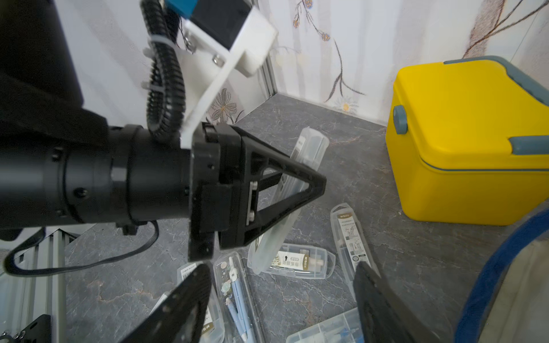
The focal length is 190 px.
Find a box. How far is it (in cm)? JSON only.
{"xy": [467, 135], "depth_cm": 22.9}
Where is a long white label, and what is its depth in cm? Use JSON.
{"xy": [355, 244], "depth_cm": 30.0}
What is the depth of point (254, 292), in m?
0.303
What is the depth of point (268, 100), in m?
0.736
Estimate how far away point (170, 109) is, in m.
0.098
